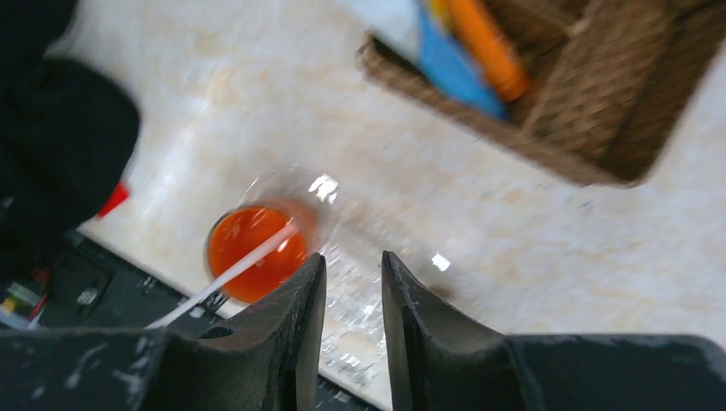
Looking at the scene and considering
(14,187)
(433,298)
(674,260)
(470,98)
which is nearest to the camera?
(433,298)

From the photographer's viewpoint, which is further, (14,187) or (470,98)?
(14,187)

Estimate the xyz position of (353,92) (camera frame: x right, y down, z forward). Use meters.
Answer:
(-0.010, -0.118, 0.376)

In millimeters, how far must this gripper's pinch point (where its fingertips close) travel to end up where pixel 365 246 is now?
248

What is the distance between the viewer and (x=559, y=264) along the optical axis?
0.396 m

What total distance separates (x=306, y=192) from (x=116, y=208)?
208 mm

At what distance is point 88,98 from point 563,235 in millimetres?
496

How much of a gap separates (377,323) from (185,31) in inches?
14.34

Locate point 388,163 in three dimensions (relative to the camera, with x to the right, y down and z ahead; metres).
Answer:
(0.026, -0.046, 0.385)

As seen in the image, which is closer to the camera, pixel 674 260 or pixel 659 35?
pixel 659 35

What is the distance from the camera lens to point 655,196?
0.386 meters

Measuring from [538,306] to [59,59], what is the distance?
21.30 inches

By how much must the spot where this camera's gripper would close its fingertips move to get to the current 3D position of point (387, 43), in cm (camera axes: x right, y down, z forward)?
(2.3, -15.2, 14.5)

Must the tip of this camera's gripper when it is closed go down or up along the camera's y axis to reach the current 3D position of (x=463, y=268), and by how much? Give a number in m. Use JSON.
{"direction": "down", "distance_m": 0.044}

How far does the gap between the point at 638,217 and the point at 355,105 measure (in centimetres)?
32.0

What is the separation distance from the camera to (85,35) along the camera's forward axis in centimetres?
37.2

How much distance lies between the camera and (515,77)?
1.106ft

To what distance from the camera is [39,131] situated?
0.350m

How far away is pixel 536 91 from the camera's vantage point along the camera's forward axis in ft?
1.046

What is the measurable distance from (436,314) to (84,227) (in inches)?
17.62

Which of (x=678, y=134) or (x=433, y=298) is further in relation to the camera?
(x=678, y=134)

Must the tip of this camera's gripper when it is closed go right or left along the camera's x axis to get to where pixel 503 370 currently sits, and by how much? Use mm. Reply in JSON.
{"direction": "right", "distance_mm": 17}

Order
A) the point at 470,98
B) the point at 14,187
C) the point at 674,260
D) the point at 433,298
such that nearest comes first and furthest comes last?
the point at 433,298 < the point at 470,98 < the point at 14,187 < the point at 674,260

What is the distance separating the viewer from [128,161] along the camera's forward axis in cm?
38.8

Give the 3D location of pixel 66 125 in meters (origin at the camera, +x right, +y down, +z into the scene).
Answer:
(-0.285, -0.079, 0.351)

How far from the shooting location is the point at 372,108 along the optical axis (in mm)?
378

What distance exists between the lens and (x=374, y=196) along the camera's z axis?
38.9 cm
